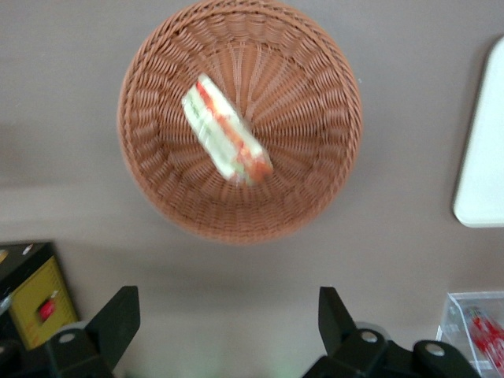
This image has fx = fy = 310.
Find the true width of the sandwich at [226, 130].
5.2 centimetres
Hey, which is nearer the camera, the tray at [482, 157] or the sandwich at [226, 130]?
the sandwich
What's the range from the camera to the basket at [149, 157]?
39.9 centimetres
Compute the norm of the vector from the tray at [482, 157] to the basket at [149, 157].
46.3 centimetres
